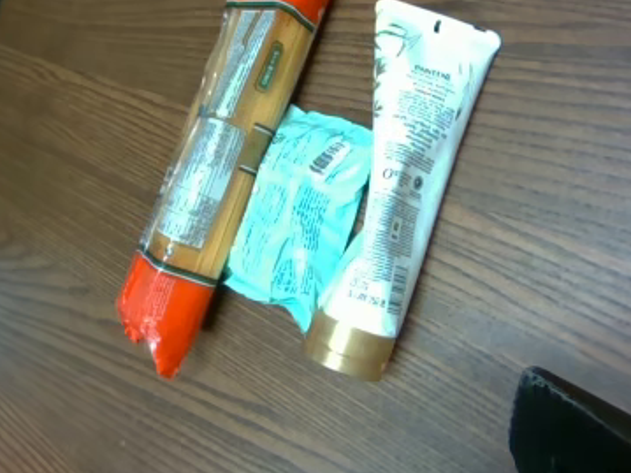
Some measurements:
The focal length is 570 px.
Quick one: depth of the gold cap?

30.2 centimetres

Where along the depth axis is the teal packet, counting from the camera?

34.8 centimetres

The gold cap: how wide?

2.4 centimetres

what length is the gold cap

4.3 centimetres

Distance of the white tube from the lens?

31.4 centimetres

